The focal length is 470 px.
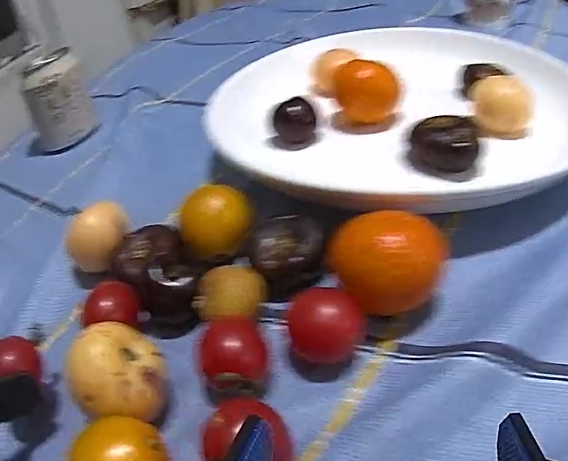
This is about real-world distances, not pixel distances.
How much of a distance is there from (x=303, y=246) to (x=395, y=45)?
0.26 meters

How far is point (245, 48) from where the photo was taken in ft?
1.75

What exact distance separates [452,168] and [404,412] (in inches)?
5.52

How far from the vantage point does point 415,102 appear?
0.33 meters

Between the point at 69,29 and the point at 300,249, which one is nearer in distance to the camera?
the point at 300,249

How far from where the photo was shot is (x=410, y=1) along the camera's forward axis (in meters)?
0.61

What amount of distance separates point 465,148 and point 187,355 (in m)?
0.17

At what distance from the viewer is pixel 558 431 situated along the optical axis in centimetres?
12.9

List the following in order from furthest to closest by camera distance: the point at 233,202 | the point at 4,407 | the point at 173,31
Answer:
the point at 173,31 > the point at 233,202 > the point at 4,407

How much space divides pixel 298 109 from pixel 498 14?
13.92 inches

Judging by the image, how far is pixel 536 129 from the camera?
0.27 metres

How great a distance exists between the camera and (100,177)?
333mm

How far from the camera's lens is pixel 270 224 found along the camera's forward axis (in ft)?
0.72

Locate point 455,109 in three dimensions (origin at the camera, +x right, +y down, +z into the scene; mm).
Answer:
(116, -89, 308)

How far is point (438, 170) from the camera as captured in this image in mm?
246

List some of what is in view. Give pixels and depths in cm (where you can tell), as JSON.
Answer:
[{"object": "orange", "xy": [387, 261], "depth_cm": 16.9}, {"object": "red tomato", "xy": [229, 429]}]

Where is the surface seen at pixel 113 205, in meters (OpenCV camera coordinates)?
(-0.095, -0.016, 0.249)

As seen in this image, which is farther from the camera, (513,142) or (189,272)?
(513,142)
